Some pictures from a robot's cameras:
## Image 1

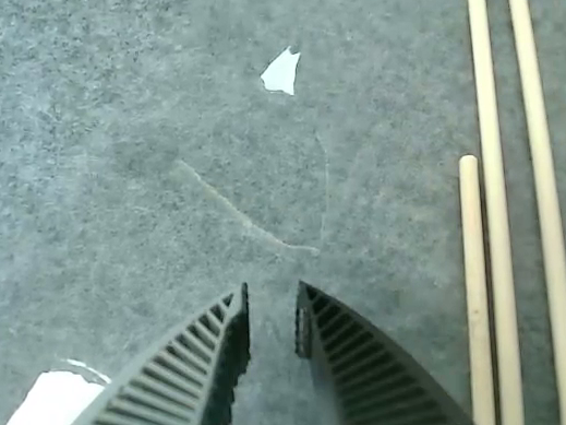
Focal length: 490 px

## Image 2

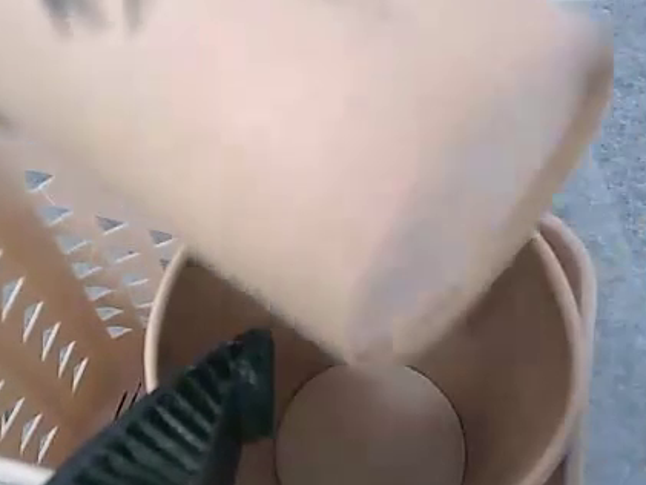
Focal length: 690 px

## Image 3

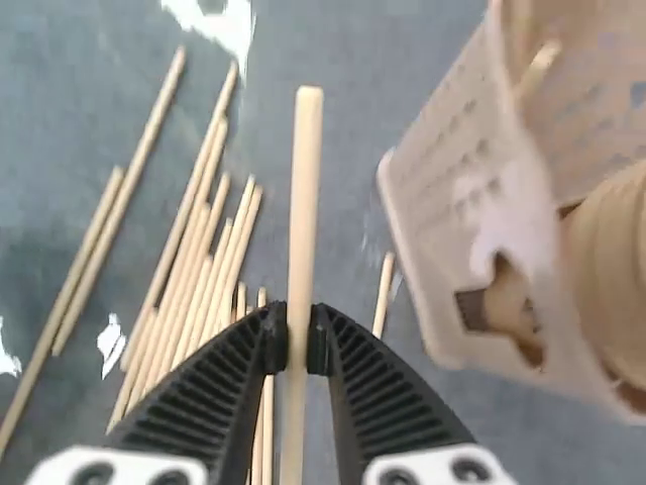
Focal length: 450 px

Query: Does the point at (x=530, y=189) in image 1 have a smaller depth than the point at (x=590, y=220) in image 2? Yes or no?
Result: Yes.
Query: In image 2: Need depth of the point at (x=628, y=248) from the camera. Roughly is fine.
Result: About 32 cm.
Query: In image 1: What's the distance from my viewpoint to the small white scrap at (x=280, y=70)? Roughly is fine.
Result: About 18 cm.
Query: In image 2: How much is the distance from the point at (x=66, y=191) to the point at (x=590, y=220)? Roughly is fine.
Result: About 24 cm.
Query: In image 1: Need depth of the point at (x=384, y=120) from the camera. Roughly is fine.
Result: About 17 cm.
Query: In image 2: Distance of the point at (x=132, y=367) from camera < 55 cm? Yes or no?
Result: Yes.
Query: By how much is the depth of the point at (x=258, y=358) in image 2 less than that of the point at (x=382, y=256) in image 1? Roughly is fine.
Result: 4 cm.
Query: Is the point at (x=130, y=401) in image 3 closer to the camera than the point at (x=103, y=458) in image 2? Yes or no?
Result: No.
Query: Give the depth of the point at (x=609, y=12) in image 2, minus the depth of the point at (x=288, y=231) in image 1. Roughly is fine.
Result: 25 cm.
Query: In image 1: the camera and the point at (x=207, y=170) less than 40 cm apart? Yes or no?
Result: Yes.
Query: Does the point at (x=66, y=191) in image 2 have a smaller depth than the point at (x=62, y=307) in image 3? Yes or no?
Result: Yes.
